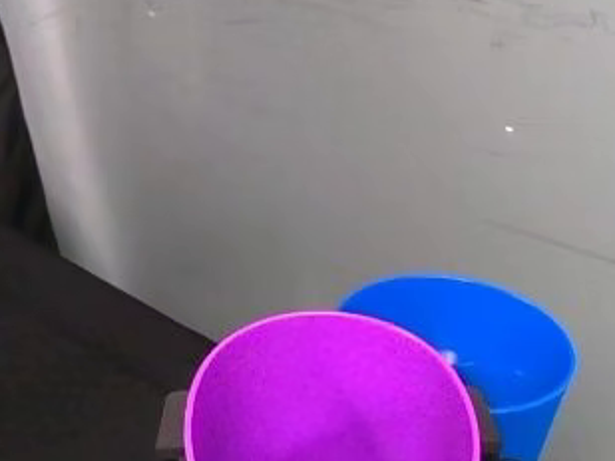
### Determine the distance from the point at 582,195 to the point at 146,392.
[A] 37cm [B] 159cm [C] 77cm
A

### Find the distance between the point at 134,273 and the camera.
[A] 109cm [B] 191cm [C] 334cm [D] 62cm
A

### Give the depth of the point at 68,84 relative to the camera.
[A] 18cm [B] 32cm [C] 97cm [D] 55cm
C

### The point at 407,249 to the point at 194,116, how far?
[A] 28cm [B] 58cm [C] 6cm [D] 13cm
A

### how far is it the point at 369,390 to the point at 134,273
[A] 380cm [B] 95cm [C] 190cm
B

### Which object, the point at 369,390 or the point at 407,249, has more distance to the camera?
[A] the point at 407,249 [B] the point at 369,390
A

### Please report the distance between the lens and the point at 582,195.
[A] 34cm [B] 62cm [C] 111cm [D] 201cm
B

